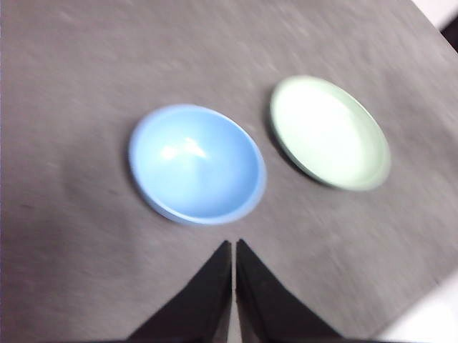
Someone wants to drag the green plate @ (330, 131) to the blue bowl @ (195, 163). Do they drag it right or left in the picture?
left
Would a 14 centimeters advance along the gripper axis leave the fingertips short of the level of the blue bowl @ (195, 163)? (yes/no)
Yes.
